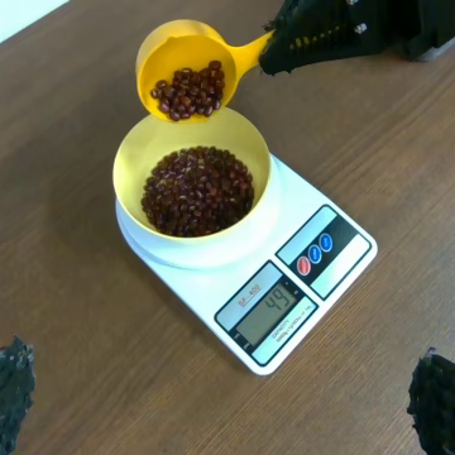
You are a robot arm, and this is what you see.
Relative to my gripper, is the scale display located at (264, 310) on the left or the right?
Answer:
right
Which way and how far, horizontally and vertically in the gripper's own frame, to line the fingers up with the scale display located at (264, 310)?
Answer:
1.2 inches to the right, 5.2 inches down
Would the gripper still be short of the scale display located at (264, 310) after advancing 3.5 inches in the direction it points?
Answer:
yes
